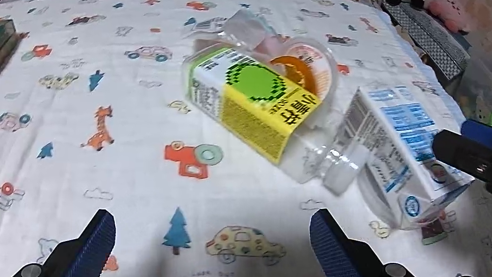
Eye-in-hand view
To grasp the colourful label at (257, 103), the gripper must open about 6.0 centimetres.
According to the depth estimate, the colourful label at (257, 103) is 20.5 centimetres from the camera.
